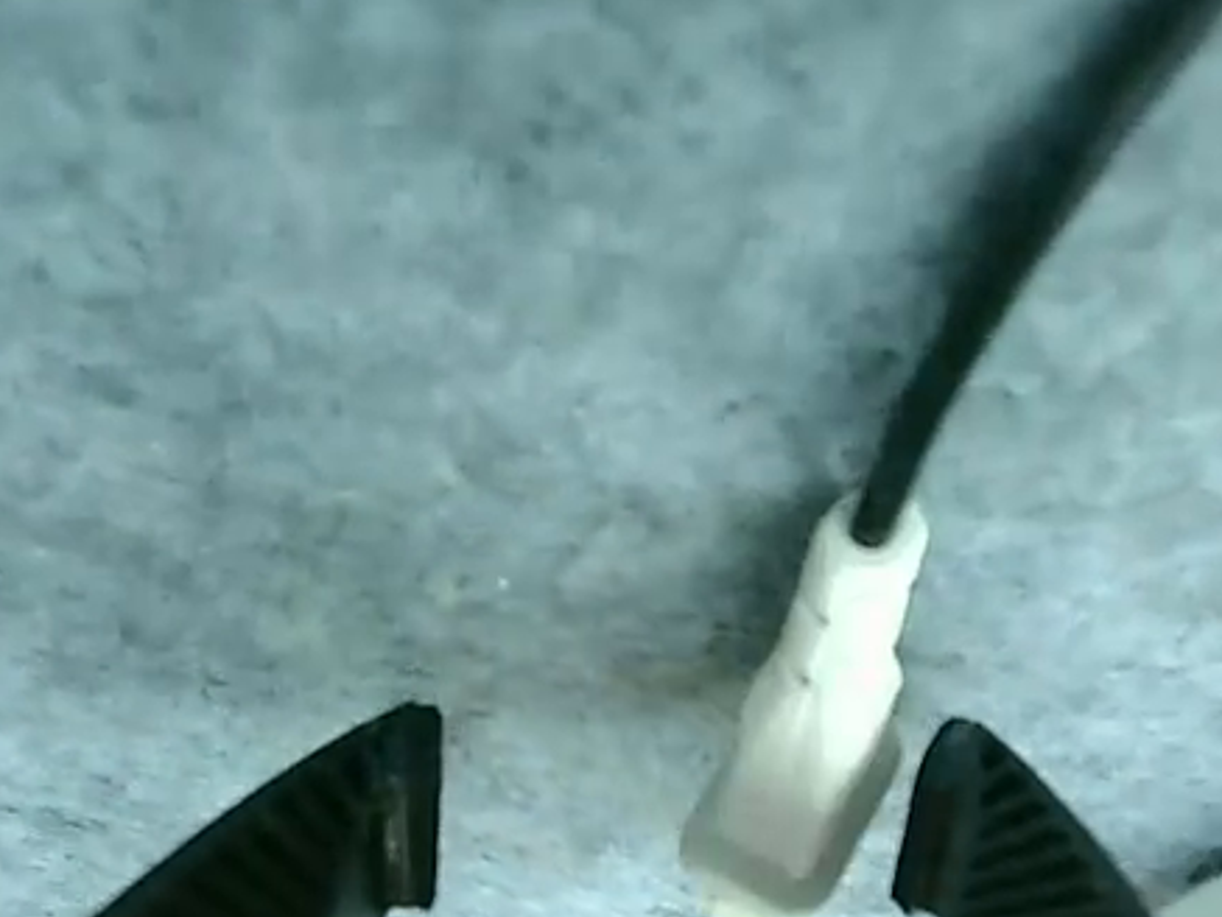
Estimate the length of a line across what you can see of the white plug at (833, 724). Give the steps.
Actual size ≈ 1.6 cm
Opposite edges: (749, 687), (897, 753)
Size in pixels = √((897 − 749)² + (753 − 687)²) = 162 px
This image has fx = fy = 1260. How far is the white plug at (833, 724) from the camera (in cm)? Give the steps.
Distance = focal length × actual size / size in pixels = 1260 × 1.6 / 162 = 12.4 cm
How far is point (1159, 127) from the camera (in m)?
0.075
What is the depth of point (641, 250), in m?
0.086
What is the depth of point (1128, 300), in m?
0.085
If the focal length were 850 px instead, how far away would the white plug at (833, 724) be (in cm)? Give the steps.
Distance = focal length × actual size / size in pixels = 850 × 1.6 / 162 = 8.4 cm
